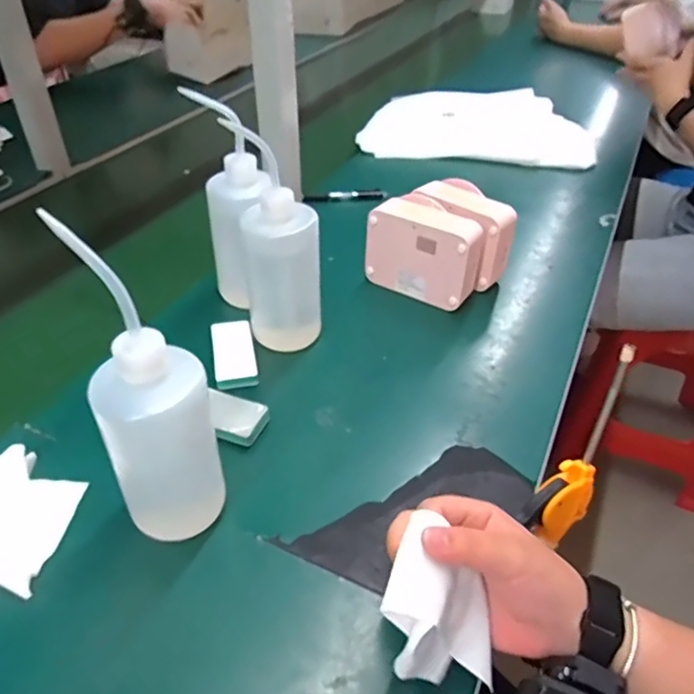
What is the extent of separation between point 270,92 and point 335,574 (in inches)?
21.98

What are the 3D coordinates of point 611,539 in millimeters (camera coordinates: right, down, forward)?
(608, 442, 1348)

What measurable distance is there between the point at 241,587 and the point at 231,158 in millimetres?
412

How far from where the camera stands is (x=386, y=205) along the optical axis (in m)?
0.681

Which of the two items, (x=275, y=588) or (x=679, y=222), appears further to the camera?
(x=679, y=222)

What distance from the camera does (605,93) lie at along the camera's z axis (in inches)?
80.73

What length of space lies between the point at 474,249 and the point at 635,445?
2.725 feet

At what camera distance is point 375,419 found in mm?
555

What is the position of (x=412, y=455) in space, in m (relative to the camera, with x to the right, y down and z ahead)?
(0.058, 0.097, 0.523)

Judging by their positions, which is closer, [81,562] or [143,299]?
[81,562]

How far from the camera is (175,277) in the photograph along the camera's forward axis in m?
0.744

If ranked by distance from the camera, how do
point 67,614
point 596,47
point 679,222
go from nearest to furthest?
point 67,614
point 679,222
point 596,47

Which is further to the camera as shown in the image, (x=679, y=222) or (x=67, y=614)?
(x=679, y=222)

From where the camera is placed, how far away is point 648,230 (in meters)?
1.271

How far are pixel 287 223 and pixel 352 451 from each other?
221 millimetres

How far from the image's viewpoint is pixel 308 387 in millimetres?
587

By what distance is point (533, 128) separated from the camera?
1136 mm

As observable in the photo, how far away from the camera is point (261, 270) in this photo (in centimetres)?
57.6

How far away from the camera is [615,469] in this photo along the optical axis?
1369 mm

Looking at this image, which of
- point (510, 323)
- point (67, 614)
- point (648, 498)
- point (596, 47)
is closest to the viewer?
point (67, 614)

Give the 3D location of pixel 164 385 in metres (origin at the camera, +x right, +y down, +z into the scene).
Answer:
(-0.119, 0.025, 0.380)

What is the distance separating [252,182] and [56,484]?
0.345 metres

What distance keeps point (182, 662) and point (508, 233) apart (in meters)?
0.545
